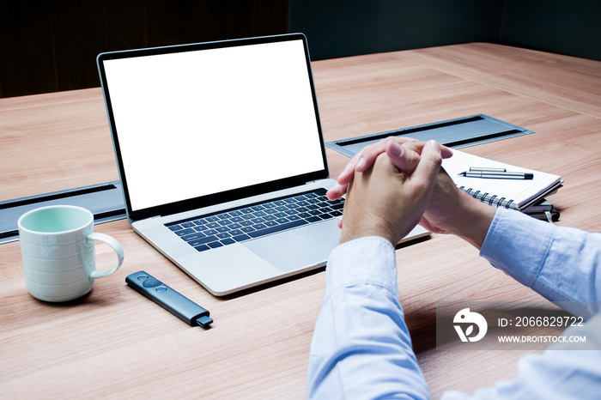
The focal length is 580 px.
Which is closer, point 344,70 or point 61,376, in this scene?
point 61,376

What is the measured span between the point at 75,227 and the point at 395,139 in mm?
504

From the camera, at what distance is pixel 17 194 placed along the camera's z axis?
1126mm

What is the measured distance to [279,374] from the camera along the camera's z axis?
0.68 meters

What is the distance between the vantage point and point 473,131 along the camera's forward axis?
155 centimetres

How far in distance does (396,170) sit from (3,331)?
55 centimetres

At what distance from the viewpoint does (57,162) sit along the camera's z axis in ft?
4.19

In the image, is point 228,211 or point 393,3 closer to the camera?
point 228,211

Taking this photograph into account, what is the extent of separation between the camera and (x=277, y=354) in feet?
2.35

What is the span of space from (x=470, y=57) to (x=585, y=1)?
1.61 m

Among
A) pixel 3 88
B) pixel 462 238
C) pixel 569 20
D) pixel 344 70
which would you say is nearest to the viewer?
pixel 462 238

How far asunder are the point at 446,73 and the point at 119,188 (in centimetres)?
136

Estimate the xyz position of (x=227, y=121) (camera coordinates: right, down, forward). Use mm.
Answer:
(-134, -144, 1066)

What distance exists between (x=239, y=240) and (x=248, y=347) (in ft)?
0.81

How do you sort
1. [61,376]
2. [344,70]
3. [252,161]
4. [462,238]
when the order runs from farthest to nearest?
[344,70] → [252,161] → [462,238] → [61,376]

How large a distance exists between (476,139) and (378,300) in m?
0.95

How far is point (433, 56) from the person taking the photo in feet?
7.77

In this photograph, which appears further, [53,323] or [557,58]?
[557,58]

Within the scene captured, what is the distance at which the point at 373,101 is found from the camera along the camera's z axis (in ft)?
5.81

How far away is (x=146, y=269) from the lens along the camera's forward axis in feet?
2.92

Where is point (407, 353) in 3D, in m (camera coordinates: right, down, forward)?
(0.12, 0.17, 0.63)

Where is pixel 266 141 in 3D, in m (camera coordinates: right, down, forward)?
(-0.06, -0.11, 1.09)

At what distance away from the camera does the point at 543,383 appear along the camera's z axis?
0.48 metres
